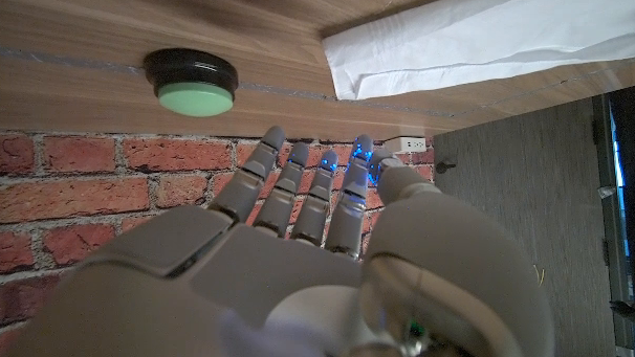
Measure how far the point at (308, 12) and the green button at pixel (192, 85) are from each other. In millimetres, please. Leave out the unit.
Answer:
125
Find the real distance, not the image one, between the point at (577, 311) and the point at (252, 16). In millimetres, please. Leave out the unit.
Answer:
2032
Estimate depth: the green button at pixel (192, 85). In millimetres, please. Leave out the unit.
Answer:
227
